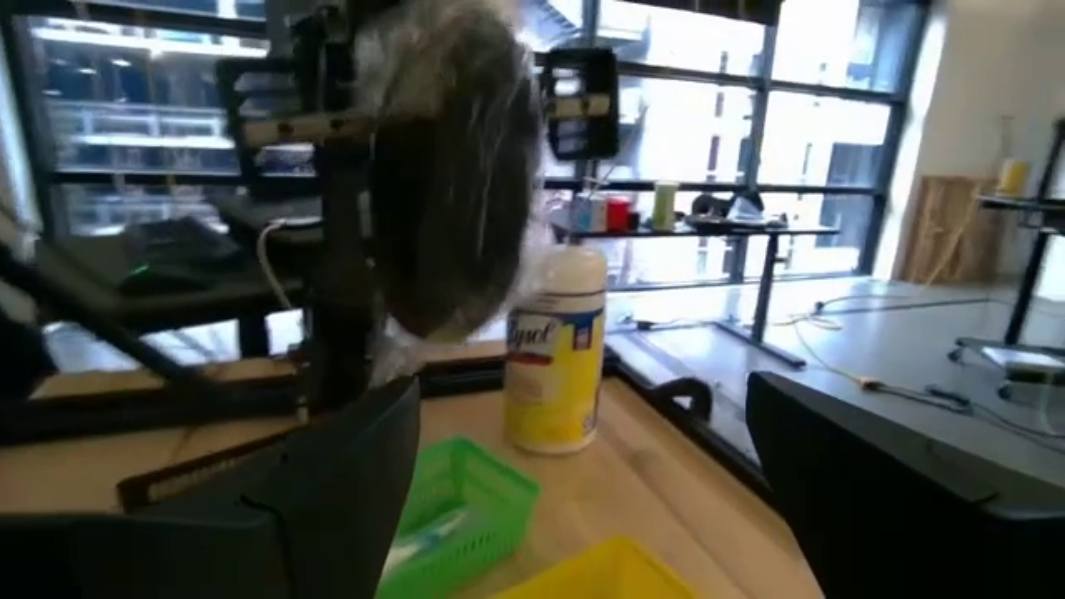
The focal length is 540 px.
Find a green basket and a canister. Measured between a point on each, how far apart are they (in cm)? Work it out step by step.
Green basket: pixel (450, 498), depth: about 49.4 cm
Canister: pixel (554, 353), depth: about 54.2 cm
Difference in the image plane: about 16.1 cm
Depth difference = 54.2 - 49.4 = 4.8 cm
Total distance = sqrt(difference in the image plane^2 + depth difference^2) = sqrt(16.1^2 + 4.8^2) = 16.8 cm
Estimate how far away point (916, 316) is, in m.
3.908
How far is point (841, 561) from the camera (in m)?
0.080
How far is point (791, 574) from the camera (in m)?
0.432
